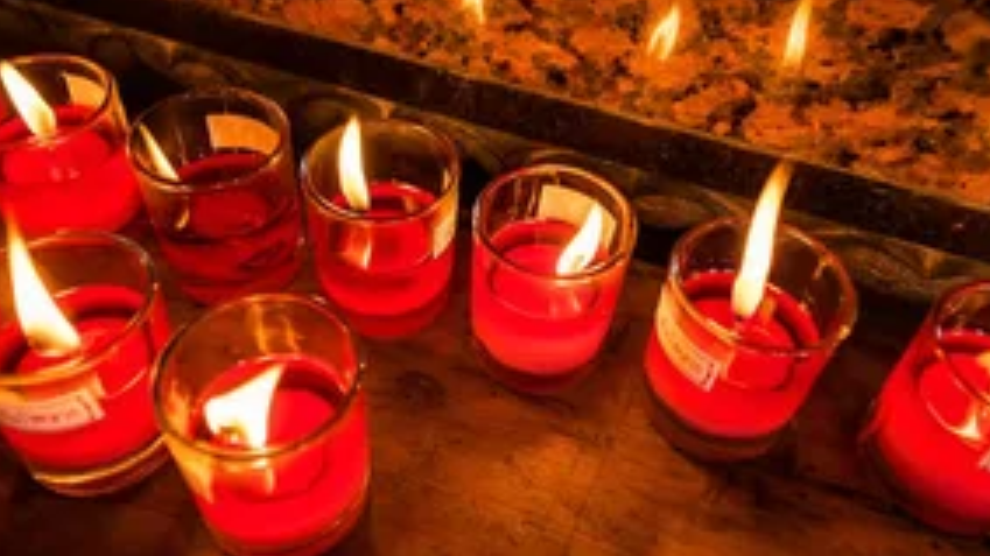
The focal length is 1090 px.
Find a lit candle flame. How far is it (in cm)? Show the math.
Position in the image: (760, 246)
Endpoints: (739, 319), (785, 162)
Size in the image = √((785 − 739)² + (319 − 162)²) = 164 px
Actual size ≈ 3.4 cm
Distance from the camera = focal length × actual size ÷ size in the image = 1090 × 3.4 ÷ 164 = 22.6 cm
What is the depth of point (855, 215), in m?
0.27
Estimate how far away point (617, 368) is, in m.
0.26
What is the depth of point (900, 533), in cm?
23.4
